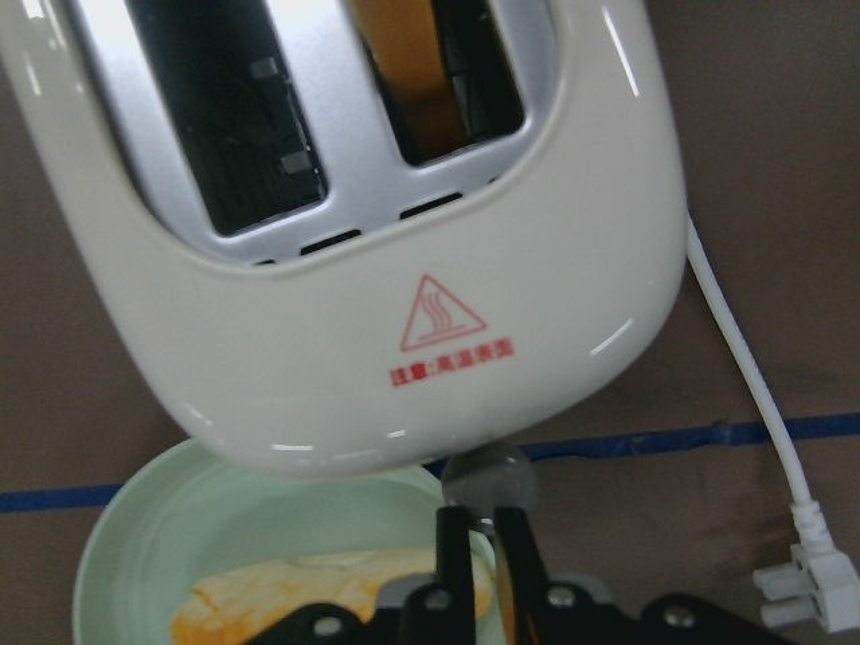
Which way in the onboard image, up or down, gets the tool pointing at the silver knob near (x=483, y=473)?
up
